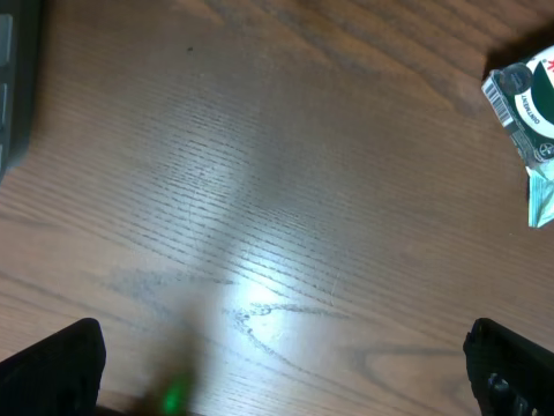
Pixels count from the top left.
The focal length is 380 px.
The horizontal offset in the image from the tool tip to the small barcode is 0.132m to the right.
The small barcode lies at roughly 0.230m from the camera.
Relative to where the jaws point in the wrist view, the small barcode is 0.033m up.
